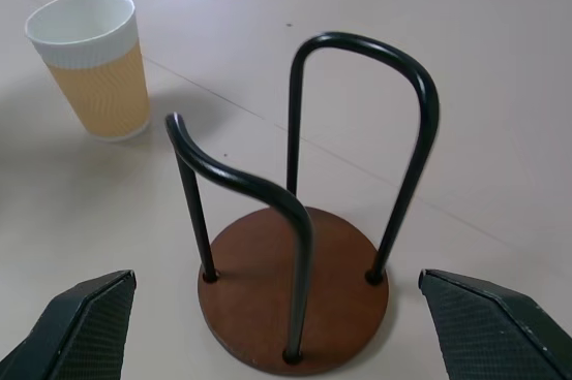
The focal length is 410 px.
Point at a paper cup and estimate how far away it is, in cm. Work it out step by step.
Location: (94, 59)
Edges: (52, 73), (141, 60)
Size in pixels = √((141 - 52)² + (73 - 60)²) = 90 px
True size ≈ 6.1 cm
Depth = focal length × true size / size in pixels = 410 × 6.1 / 90 = 27.8 cm
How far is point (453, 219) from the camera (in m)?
0.253
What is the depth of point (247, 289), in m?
0.223
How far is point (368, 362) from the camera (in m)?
0.200
